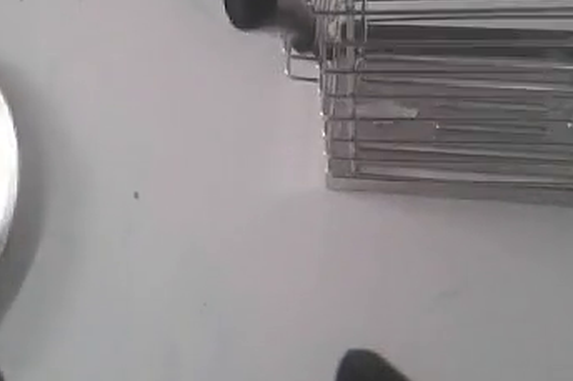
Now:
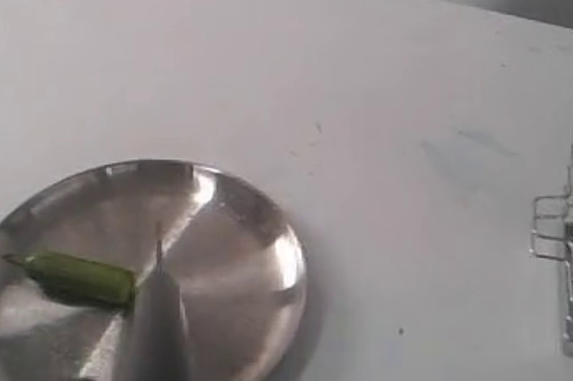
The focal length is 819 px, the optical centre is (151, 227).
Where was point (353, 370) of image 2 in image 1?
[87, 257]
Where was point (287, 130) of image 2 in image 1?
out of view
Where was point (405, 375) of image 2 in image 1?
[146, 251]
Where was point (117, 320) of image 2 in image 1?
out of view
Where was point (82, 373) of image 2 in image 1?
out of view
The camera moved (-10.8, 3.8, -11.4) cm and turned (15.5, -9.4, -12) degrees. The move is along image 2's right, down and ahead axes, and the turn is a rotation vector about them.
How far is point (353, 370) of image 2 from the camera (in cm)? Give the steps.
Same point in image 1: (87, 257)
Lens distortion: small
With the camera's turn undone = (87, 257) rotated by (-15.5, 9.4, 12) degrees = (193, 485)
Shift in x = 193 − 353 = -160 px
Pixels from centre = 193 − 151 = 42 px
Depth = (focal length × move right − pixels from centre × move ahead) ÷ shift = (819 × (-10.8) − 42 × (-11.4)) ÷ (-160) = (-8845.2 − (-478.8)) ÷ (-160) = -8366.4 ÷ (-160) = 52.3 cm
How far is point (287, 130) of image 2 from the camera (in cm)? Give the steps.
Same point in image 1: out of view, so can't triangulate
Estimated depth ≈ 67.9 cm
